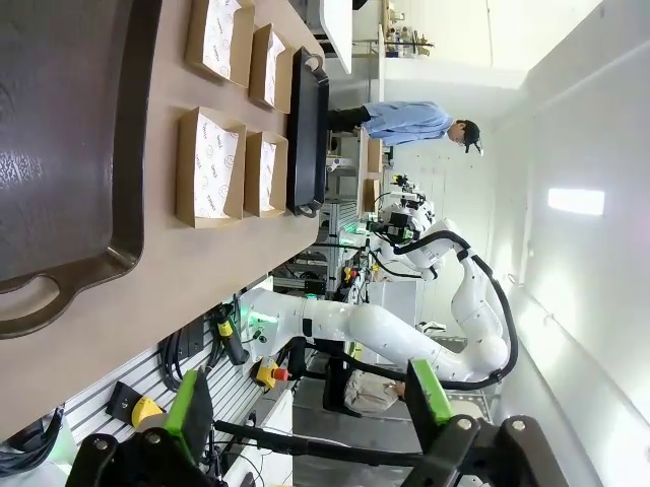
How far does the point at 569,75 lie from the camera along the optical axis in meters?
2.609

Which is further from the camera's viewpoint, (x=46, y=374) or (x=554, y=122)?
(x=554, y=122)

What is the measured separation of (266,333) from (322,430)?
3329 millimetres

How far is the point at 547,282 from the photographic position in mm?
3191

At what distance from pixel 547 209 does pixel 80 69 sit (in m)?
4.038

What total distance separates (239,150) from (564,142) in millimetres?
3570

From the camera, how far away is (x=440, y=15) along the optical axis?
4221mm

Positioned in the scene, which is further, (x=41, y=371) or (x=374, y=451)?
(x=374, y=451)

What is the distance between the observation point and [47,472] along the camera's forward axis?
0.301 meters

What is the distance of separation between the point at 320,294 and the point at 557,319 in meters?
2.218

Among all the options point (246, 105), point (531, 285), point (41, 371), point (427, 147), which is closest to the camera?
point (41, 371)

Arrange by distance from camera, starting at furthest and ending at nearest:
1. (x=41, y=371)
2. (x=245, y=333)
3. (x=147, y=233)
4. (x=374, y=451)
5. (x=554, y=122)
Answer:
(x=554, y=122)
(x=245, y=333)
(x=374, y=451)
(x=147, y=233)
(x=41, y=371)

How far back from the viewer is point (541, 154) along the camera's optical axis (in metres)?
3.498

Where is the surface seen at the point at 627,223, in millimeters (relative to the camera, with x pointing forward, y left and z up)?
(1874, -2102, 185)

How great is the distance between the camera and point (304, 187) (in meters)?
0.920

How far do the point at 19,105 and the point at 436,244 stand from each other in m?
0.990

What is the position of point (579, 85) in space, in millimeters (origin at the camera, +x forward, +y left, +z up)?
(2448, -2315, 1468)

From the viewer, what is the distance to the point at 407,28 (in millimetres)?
4320

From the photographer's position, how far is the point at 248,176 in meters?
0.592

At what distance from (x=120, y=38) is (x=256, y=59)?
320 mm

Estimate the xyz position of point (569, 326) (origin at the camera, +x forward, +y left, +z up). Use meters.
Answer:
(2.628, -2.168, -0.652)

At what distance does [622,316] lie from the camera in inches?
72.49

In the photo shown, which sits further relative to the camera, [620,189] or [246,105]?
[620,189]
